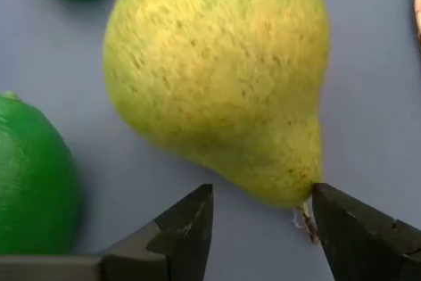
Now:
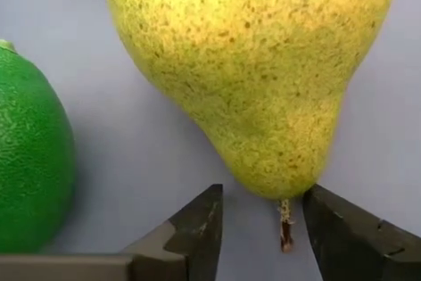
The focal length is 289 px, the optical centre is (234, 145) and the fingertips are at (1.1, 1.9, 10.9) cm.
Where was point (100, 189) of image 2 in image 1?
[103, 203]
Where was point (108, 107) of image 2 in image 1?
[103, 135]
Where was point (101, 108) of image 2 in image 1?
[97, 137]
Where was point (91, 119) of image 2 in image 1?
[89, 147]
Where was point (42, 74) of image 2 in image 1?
[45, 116]
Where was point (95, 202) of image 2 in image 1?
[100, 215]
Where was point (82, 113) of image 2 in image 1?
[81, 144]
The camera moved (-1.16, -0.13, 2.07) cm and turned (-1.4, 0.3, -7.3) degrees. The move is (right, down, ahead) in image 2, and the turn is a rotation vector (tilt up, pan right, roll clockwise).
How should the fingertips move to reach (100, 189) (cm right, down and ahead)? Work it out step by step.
Match in image 1: (103, 203)
Lens distortion: small
With the camera's turn undone = (103, 203) rotated by (1.4, -0.3, 7.3) degrees = (96, 179)
Shift in y = 179 - 189 = -10 px
Pixels from centre = 179 - 145 = 34 px
Depth = (focal length × move down - pixels from centre × move ahead) / shift = (289 × (-0.13) - 34 × 2.07) / (-10) = (-37.57 - 70.38) / (-10) = -107.95 / (-10) = 10.8 cm
Right of the camera = (x - centre x) × depth / focal length = (100 - 234) × 10.8 / 289 = -5.0 cm
Down from the camera = (y - centre y) × depth / focal length = (189 - 145) × 10.8 / 289 = 1.6 cm
Offset = (right, down, depth) - fingertips = (-5.0, 1.6, 10.8) - (1.1, 1.9, 10.9) = (-6.1, -0.3, -0.1) cm
Would closing now pinch that exact spot? no
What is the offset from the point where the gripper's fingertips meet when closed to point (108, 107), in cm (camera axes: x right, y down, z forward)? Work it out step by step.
Match in image 1: (103, 135)
Lens distortion: small
With the camera's turn undone = (103, 135) rotated by (1.4, -0.3, 7.3) degrees = (104, 111)
Shift in x = 104 - 108 = -4 px, too small to triangulate
Estimated depth ≈ 12.4 cm
Right of the camera = (x - centre x) × depth / focal length = (108 - 234) × 12.4 / 289 = -5.4 cm
Down from the camera = (y - centre y) × depth / focal length = (107 - 145) × 12.4 / 289 = -1.6 cm
Offset = (right, down, depth) - fingertips = (-5.4, -1.6, 12.4) - (1.1, 1.9, 10.9) = (-6.5, -3.5, 1.5) cm
Would closing now pinch that exact spot? no
